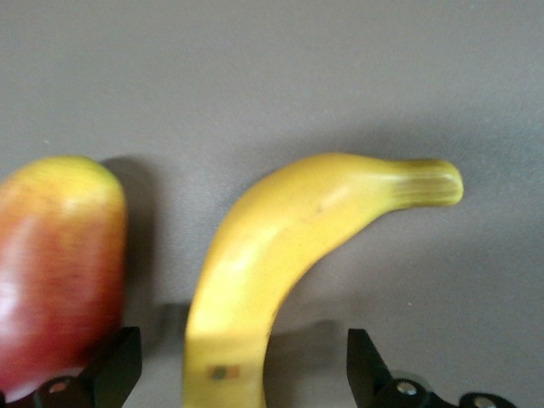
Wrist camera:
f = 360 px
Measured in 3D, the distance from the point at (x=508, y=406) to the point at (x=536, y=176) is 9 centimeters.
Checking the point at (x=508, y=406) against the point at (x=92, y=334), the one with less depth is the point at (x=508, y=406).
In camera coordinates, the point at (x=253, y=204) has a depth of 13 centimeters.
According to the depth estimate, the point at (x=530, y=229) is 14 centimeters from the camera.
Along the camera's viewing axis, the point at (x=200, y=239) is 16 centimeters out.
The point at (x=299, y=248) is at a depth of 12 centimeters.
